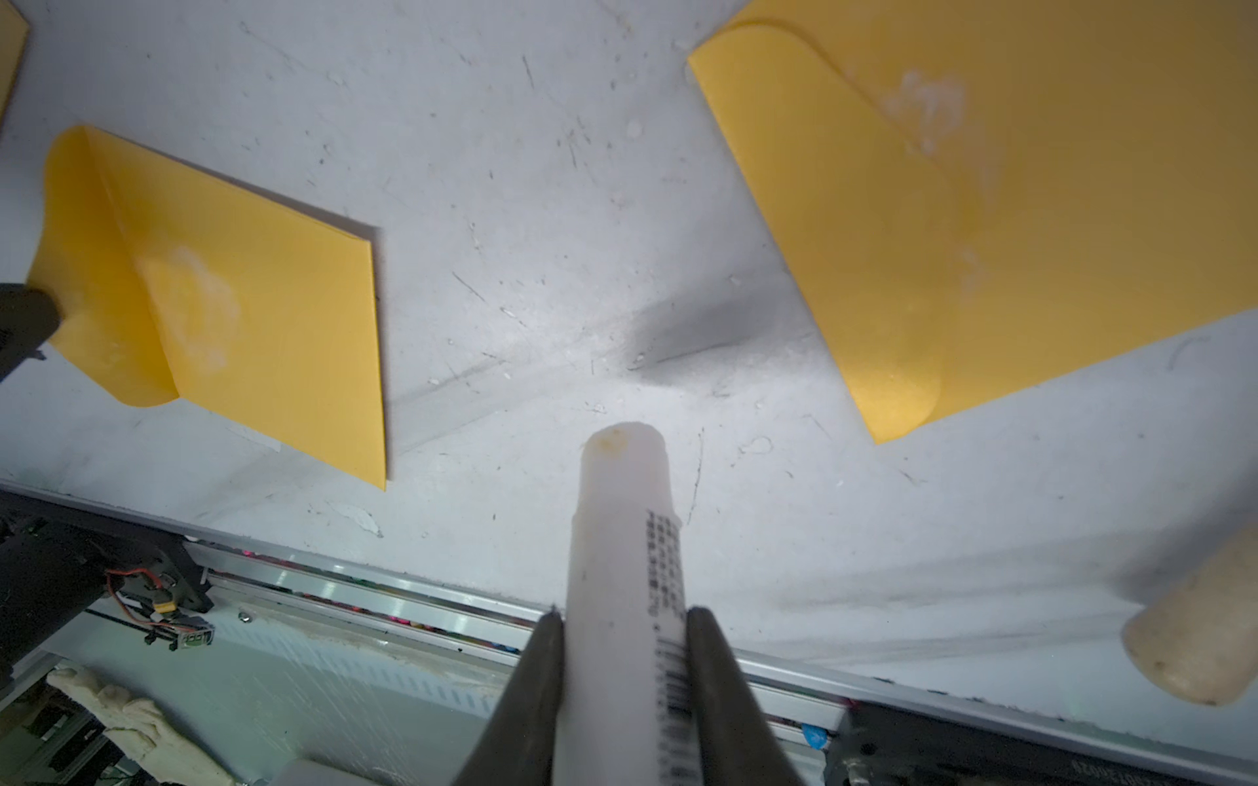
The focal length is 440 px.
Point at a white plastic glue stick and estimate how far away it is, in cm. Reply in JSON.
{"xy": [626, 724], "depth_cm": 6.5}
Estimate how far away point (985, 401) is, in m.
0.12
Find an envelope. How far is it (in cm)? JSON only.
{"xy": [998, 162], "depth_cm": 9.5}
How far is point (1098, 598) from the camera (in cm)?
14.4
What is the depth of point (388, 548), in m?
0.23
